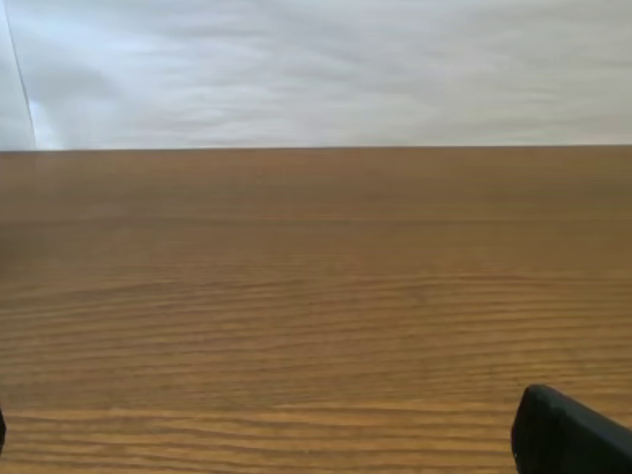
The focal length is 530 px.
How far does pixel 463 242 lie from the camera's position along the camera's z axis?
481 mm

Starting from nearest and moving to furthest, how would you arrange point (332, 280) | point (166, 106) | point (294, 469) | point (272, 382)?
point (294, 469)
point (272, 382)
point (332, 280)
point (166, 106)

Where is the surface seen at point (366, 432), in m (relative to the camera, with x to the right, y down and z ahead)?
(0.027, 0.110, 0.300)

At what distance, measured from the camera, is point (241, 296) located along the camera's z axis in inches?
15.69

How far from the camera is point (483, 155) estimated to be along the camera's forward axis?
2.128 ft

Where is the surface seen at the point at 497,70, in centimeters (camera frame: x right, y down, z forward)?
(20.0, -18.5, 62.4)

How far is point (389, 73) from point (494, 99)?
13.1 cm

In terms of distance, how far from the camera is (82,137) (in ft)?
1.964

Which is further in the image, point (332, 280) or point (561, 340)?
point (332, 280)

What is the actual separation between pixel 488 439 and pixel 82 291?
0.294m

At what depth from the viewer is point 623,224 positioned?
0.526 m

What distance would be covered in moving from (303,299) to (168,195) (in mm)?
205

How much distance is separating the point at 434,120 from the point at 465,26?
10.6 centimetres

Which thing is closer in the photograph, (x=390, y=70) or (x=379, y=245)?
(x=379, y=245)

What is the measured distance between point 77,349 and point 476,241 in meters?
0.341

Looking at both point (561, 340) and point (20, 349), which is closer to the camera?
point (20, 349)

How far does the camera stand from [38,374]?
31.6 cm

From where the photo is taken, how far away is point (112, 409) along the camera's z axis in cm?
29.9

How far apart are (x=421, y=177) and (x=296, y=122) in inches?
6.17

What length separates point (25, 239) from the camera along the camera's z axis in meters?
0.442

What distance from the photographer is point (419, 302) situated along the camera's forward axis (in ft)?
1.330

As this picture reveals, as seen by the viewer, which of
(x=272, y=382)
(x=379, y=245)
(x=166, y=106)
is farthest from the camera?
(x=166, y=106)

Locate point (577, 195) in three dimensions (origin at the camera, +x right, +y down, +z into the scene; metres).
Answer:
(0.262, -0.041, 0.571)
